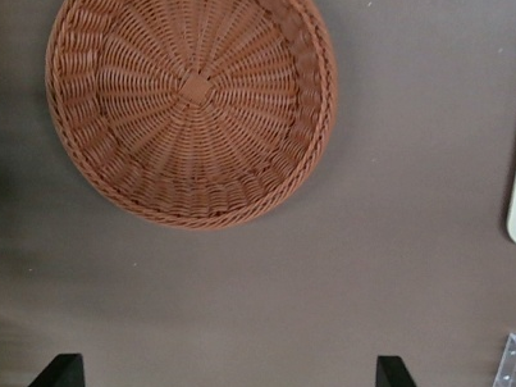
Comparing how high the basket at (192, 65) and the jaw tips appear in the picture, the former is higher.
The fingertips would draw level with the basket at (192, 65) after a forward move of 0.39 metres.
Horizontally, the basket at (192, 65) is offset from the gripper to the left.
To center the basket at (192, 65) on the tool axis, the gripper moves 0.07 metres to the left and 0.14 metres up.
